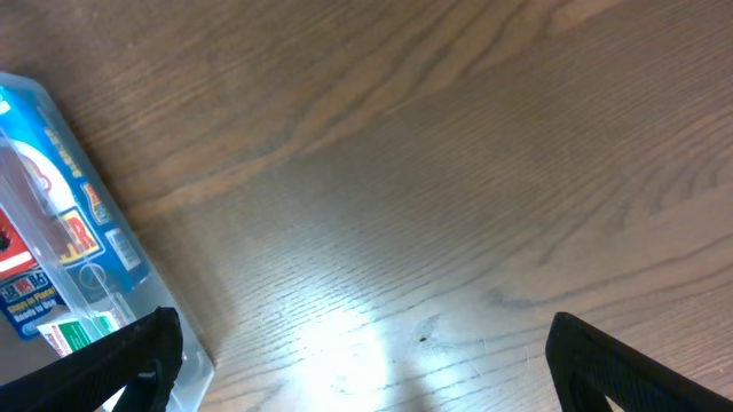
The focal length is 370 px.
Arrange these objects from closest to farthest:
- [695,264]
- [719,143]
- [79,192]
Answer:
[79,192]
[719,143]
[695,264]

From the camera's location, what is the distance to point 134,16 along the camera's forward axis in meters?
0.28

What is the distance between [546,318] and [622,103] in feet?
0.66

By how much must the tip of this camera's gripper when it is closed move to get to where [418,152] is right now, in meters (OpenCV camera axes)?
(0.046, -0.078, 0.216)

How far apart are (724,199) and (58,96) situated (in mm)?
570

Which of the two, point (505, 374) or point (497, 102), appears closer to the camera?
point (497, 102)

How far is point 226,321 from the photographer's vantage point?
33.5cm

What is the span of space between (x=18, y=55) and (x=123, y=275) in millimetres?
188

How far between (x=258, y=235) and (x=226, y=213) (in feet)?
0.11

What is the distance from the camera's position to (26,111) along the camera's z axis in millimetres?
266

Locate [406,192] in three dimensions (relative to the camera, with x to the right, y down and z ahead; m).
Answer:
(0.036, -0.010, 0.317)

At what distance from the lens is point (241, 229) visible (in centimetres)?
31.9

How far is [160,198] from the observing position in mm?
311

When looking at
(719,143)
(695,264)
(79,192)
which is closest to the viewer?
(79,192)

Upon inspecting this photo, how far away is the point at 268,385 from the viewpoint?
0.35m

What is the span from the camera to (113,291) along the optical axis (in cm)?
28.5

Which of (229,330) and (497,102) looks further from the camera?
(229,330)

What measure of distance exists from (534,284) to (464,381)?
116mm

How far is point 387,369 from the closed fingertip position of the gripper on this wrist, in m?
0.28

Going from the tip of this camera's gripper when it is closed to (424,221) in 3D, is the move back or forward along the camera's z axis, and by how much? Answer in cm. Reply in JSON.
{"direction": "forward", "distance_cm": 22.8}

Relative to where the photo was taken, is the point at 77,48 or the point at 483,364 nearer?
the point at 77,48

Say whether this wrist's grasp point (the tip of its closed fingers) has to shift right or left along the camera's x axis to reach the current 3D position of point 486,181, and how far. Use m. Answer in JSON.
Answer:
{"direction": "right", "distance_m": 0.105}

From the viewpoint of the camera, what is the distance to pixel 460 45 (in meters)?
0.29

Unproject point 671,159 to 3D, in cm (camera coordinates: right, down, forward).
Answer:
(26.8, -3.9, 31.9)

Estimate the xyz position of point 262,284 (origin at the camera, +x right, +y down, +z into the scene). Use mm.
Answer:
(-89, 71, 329)

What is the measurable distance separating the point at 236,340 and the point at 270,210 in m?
0.13

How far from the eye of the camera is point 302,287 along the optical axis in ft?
1.09
